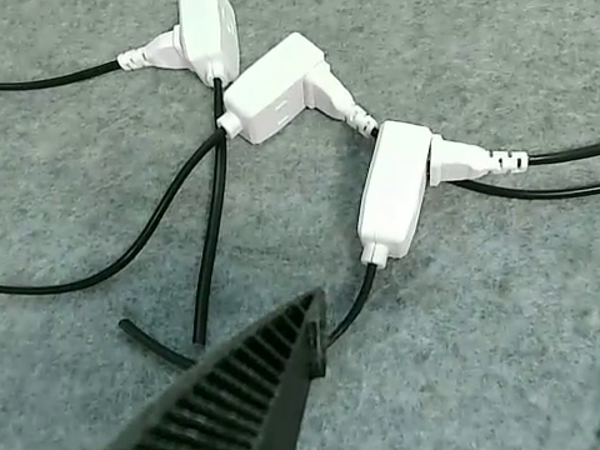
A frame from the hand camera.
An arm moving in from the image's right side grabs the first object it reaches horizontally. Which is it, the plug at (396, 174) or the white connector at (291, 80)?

the plug

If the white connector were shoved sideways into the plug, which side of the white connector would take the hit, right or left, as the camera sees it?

right

